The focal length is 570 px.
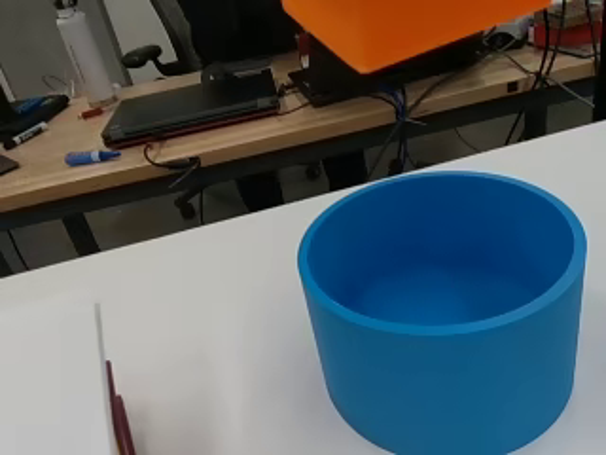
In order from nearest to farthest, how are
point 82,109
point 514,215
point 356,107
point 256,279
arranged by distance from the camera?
1. point 514,215
2. point 256,279
3. point 356,107
4. point 82,109

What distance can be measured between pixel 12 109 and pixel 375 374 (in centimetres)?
132.0

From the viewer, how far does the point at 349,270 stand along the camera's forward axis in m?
0.410

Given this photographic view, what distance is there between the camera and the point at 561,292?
28.8cm

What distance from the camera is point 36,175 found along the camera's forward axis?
3.665 feet

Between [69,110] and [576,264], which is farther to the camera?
[69,110]

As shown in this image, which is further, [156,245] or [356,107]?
[356,107]

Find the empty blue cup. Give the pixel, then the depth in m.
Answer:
[444, 304], 0.432 m

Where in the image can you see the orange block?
(408,29)

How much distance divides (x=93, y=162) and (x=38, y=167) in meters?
0.128

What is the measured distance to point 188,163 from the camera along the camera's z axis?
105.6 cm

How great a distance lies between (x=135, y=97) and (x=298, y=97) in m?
0.387

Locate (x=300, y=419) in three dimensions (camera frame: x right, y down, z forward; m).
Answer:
(-0.004, 0.125, 0.376)

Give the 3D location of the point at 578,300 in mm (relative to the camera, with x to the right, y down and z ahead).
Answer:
(146, 39, 310)

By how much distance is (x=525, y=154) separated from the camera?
593 mm

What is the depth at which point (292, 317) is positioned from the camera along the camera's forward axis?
1.501 ft

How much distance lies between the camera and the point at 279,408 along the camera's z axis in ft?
1.266

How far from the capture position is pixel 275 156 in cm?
107.9

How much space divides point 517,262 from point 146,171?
811mm
